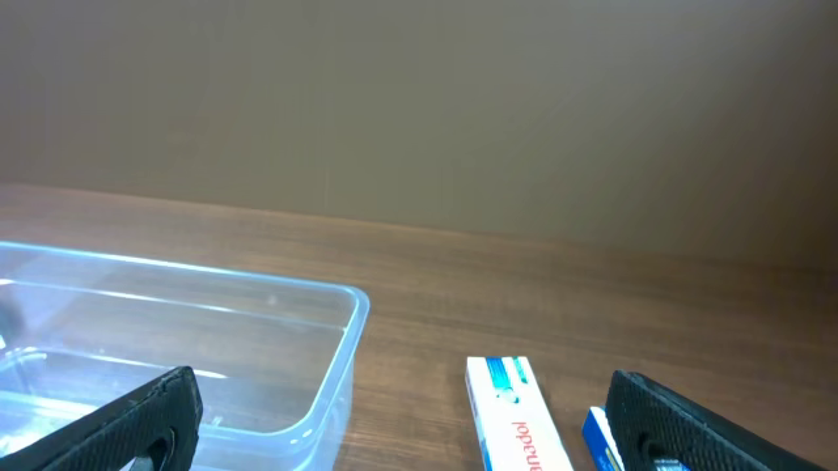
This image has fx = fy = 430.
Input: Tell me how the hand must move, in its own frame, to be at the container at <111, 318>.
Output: left: 237 mm, down: 124 mm, forward: 196 mm
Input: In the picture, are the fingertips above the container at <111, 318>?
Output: no
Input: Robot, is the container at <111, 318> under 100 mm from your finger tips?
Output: no
